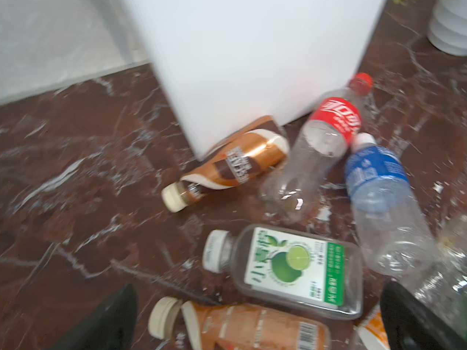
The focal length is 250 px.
Suppose the orange-label bottle located at (372, 334) moved straight down the image without any sideways drift. Would it end up in the left half of the frame? Answer: No.
A graduated filter darkens the photo progressively toward its top edge. Which of the lime bottle located at (293, 272) or the brown coffee bottle located at (252, 337) gets darkened more? Answer: The lime bottle.
Between the orange-label bottle located at (372, 334) and the brown coffee bottle located at (252, 337), which has the smaller pixel column number, counting from the image's left edge: the brown coffee bottle located at (252, 337) or the orange-label bottle located at (372, 334)? Answer: The brown coffee bottle.
If a scanner read this picture from top to bottom, which of the lime bottle located at (293, 272) or the orange-label bottle located at (372, 334) would get scanned last? Answer: The orange-label bottle.
